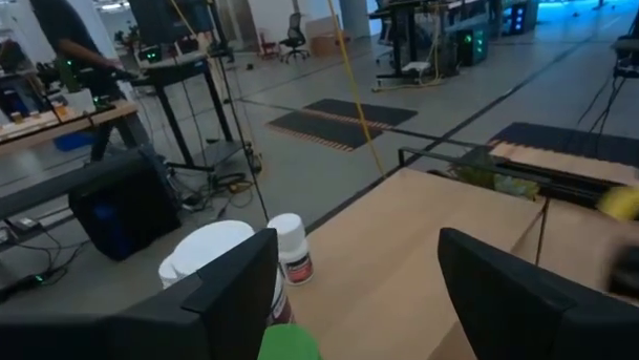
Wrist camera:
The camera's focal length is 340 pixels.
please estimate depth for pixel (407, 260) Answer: around 347 millimeters
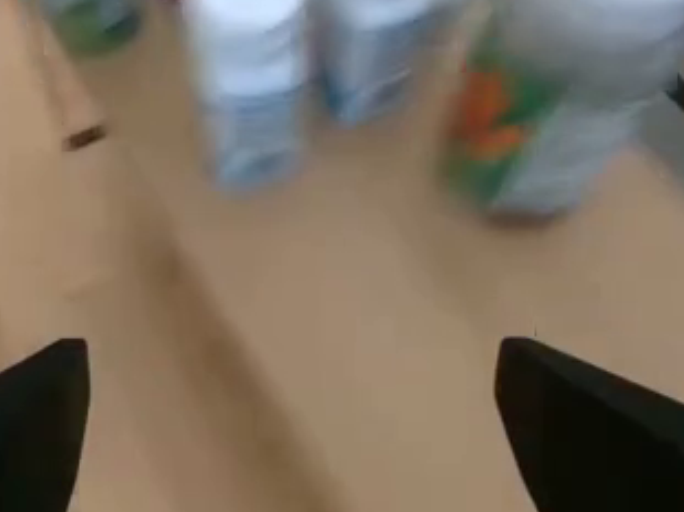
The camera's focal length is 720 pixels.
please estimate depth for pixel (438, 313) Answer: around 278 millimeters
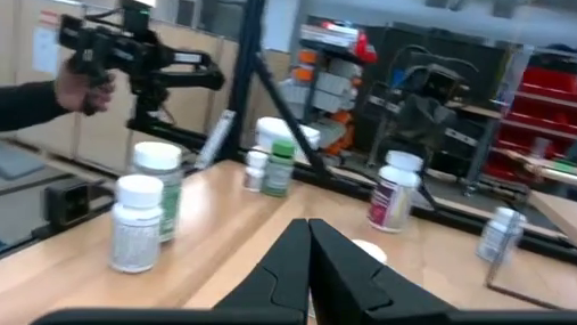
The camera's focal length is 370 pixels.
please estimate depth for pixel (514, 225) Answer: around 527 millimeters
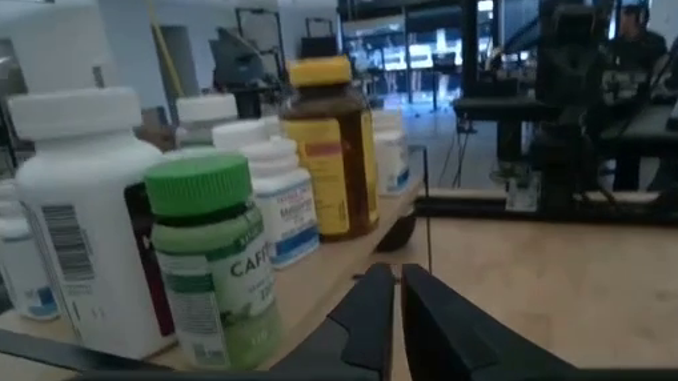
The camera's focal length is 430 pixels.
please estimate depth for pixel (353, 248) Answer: around 323 millimeters
